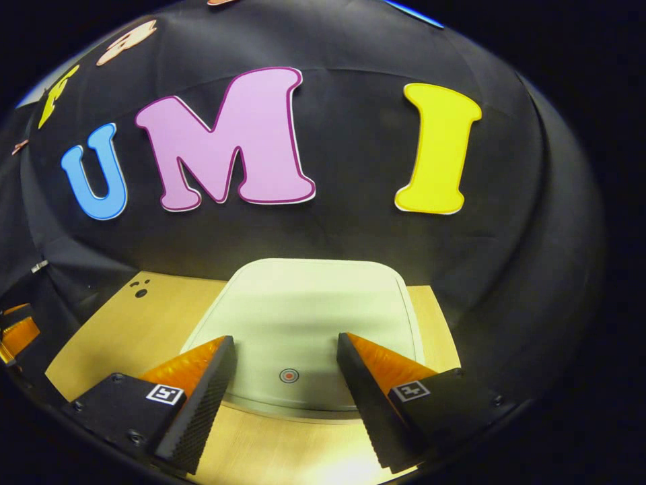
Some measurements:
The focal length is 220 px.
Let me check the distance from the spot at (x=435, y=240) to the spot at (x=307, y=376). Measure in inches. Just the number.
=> 17.1
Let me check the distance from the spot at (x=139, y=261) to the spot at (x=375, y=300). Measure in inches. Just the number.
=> 31.1
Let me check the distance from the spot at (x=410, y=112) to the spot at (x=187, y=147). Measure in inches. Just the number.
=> 15.8
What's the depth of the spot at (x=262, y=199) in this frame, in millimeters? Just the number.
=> 389
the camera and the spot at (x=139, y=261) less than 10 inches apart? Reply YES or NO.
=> NO
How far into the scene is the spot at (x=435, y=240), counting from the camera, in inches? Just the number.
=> 17.8
